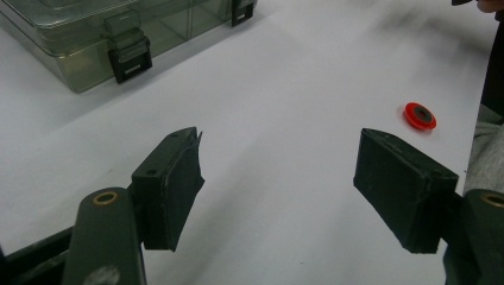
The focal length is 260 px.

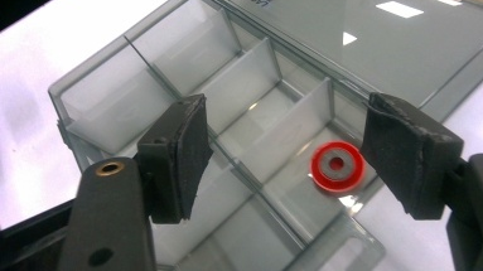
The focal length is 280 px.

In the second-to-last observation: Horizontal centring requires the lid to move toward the right.
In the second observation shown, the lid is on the right.
